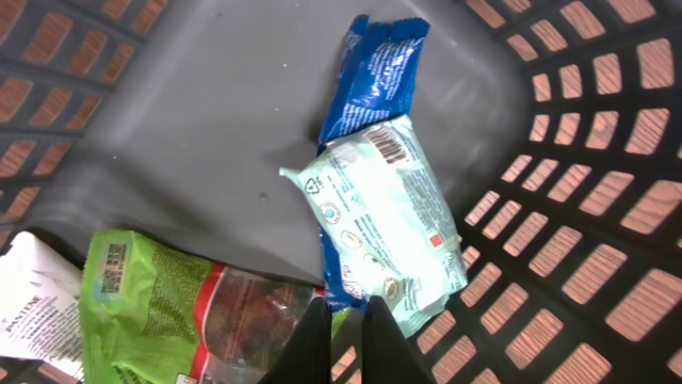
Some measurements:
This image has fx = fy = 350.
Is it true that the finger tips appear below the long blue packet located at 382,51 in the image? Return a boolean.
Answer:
true
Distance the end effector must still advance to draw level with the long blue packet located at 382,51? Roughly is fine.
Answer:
around 12 cm
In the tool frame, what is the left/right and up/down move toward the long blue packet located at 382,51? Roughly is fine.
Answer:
right by 2 cm, up by 6 cm
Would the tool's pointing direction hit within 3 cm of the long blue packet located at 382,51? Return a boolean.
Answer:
false
